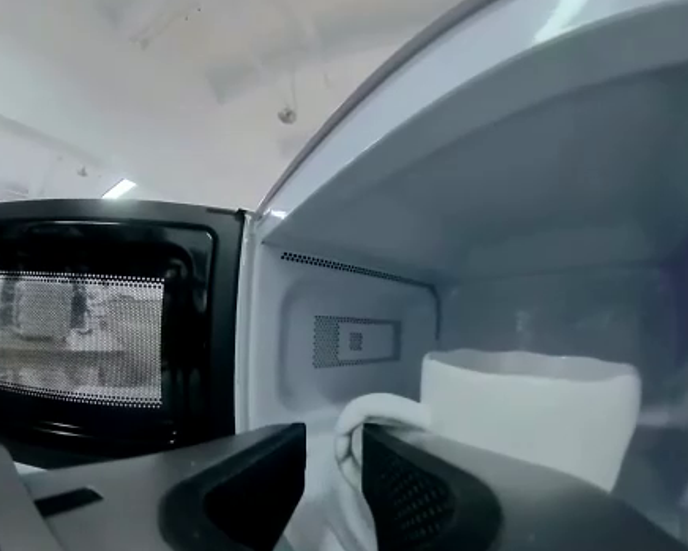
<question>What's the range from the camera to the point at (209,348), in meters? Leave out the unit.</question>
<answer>0.168</answer>
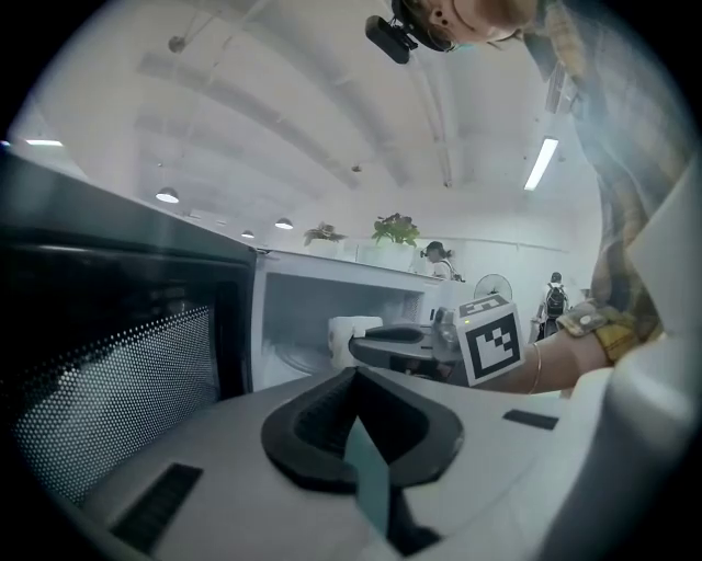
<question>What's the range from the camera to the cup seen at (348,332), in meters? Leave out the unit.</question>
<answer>0.236</answer>
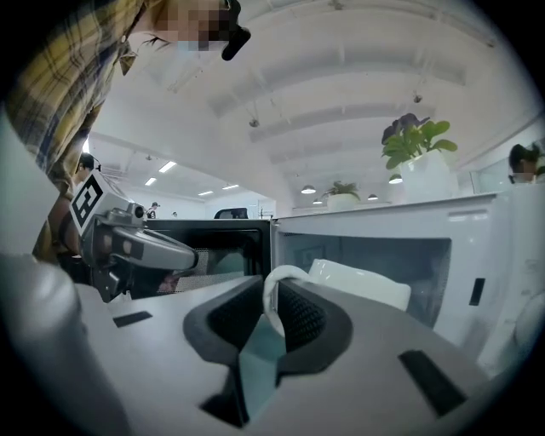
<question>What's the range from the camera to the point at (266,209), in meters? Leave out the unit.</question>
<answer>5.696</answer>
